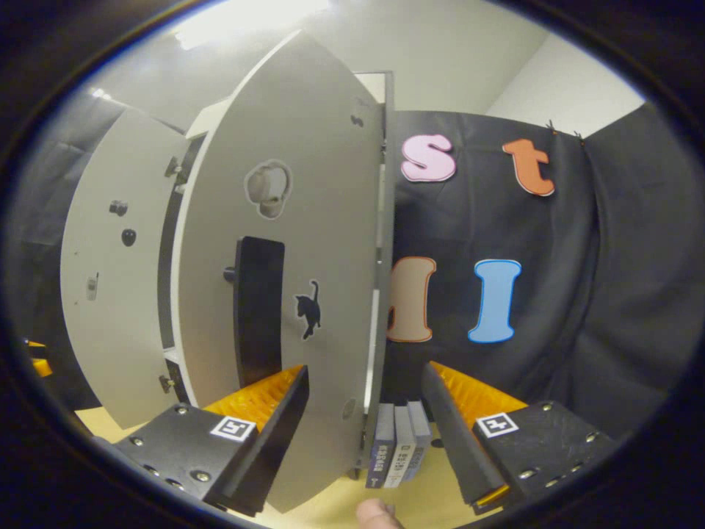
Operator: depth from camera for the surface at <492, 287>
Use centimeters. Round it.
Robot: 65 cm
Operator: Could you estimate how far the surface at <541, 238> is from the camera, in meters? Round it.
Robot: 0.59 m
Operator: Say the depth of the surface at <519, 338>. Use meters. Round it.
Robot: 0.60 m
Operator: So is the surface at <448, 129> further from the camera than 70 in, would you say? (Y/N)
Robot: N
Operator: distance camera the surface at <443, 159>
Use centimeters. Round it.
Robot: 72 cm
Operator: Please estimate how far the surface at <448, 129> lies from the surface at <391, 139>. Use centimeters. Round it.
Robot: 60 cm
